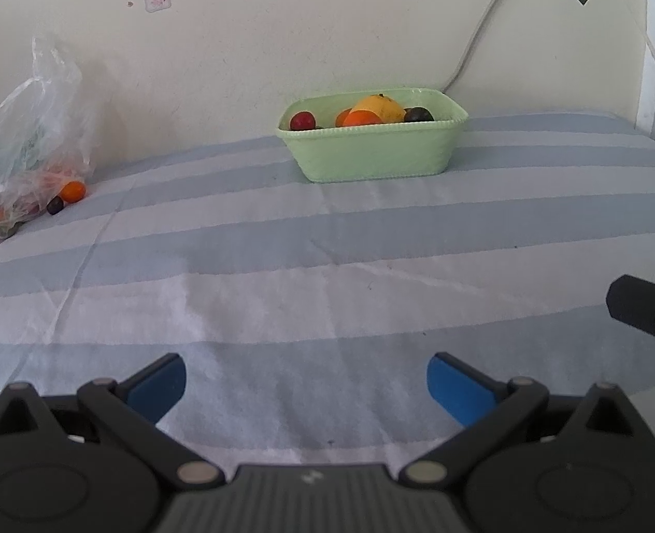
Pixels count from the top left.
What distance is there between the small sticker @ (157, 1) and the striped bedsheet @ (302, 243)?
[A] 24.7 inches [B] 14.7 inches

B

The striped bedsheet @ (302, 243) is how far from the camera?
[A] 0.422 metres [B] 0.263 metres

B

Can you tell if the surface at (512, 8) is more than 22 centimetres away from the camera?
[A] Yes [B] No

A

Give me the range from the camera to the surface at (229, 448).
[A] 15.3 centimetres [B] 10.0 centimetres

A

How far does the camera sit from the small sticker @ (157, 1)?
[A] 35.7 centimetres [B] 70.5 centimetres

A

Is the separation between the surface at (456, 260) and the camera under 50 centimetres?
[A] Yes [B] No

A

